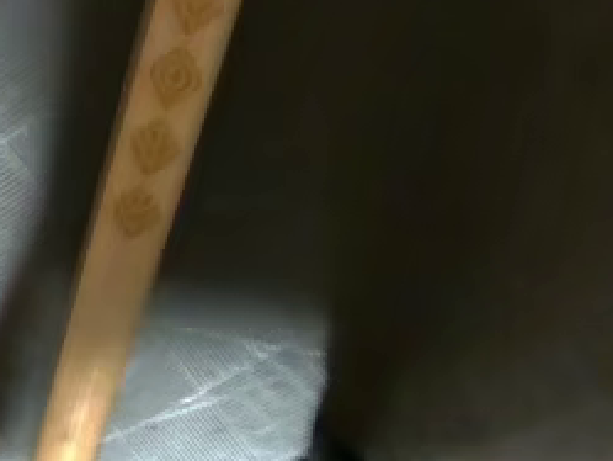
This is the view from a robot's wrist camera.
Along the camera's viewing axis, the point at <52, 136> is 8.1 cm out.
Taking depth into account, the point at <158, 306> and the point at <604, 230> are 4.6 cm apart.
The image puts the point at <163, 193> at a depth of 7.9 cm.
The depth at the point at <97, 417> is 8.8 cm.
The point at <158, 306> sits 8.9 cm from the camera.
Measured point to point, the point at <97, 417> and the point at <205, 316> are 1.7 cm apart.
